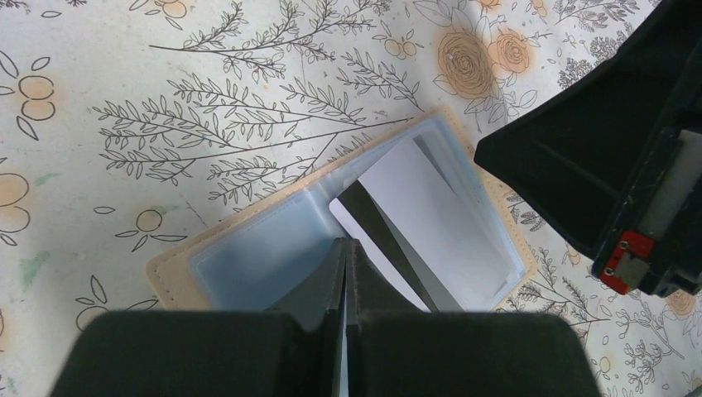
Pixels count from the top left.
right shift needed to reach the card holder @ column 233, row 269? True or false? False.
